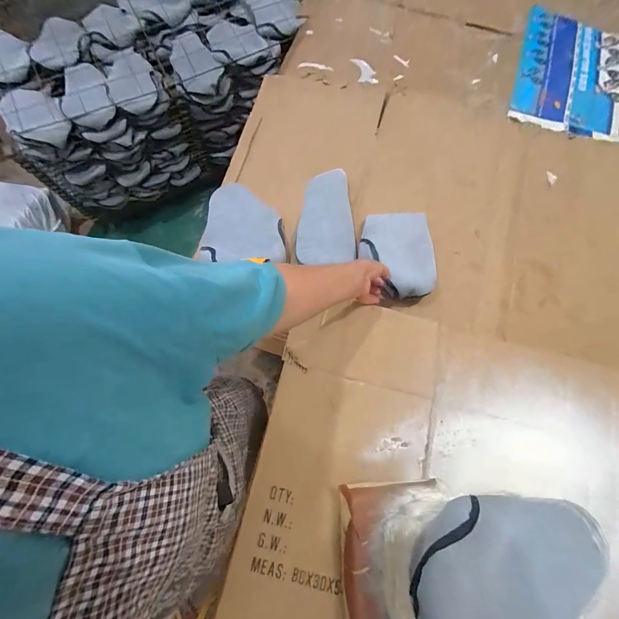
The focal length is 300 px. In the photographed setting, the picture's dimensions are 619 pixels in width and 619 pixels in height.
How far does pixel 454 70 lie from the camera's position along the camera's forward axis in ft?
2.894

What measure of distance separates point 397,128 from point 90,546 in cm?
98.4

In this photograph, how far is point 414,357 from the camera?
22.47 inches

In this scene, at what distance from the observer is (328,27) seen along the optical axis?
93.1cm

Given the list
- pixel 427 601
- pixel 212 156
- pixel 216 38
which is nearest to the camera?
pixel 427 601

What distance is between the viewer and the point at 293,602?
56.5 centimetres

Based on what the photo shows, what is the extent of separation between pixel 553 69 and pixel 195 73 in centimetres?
115.1

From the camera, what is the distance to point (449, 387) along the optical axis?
56.2 cm

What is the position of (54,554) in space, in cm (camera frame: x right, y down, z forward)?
(-13.5, 12.9, 15.7)

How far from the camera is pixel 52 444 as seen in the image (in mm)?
152

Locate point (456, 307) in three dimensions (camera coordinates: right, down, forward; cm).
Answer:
(34.5, -0.4, 69.8)

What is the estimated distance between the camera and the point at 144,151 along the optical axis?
1.193 m

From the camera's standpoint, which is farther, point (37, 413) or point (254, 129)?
point (254, 129)

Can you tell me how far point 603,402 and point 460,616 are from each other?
18.09 inches

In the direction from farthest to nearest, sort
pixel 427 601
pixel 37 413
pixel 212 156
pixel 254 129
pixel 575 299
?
pixel 212 156, pixel 254 129, pixel 575 299, pixel 427 601, pixel 37 413

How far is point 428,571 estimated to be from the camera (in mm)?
340

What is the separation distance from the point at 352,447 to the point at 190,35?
4.715ft

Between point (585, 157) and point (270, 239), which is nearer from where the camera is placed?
point (270, 239)

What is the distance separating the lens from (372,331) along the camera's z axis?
1.923 feet

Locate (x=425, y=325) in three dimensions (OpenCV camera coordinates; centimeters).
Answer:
(22.4, 3.0, 57.7)

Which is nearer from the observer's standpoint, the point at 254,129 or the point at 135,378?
the point at 135,378

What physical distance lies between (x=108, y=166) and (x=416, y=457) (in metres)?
1.395

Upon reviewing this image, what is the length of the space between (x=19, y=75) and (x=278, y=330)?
141.9 centimetres
